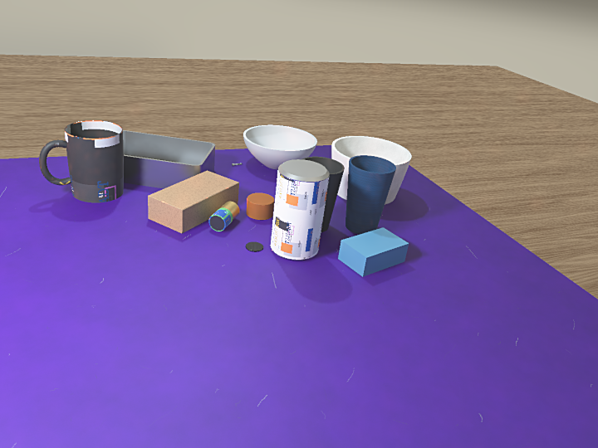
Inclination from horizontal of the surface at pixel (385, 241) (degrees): 0 deg
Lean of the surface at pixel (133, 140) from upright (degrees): 0 deg
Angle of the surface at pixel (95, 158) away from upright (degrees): 1 deg
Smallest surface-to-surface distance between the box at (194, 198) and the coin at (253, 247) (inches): 3 inches
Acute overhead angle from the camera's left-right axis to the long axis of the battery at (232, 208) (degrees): 72 deg
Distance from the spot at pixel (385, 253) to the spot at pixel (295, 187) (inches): 6 inches
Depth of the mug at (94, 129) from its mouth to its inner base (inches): 4 inches
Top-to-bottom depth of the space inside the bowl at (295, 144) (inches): 2 inches
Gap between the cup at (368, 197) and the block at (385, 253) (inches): 1 inch
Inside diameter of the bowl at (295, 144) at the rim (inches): 5 inches
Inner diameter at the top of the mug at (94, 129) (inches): 3 inches
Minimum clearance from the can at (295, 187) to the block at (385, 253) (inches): 1 inch
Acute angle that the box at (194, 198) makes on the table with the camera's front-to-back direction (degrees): 28 deg
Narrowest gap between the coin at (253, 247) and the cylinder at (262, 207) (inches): 3 inches
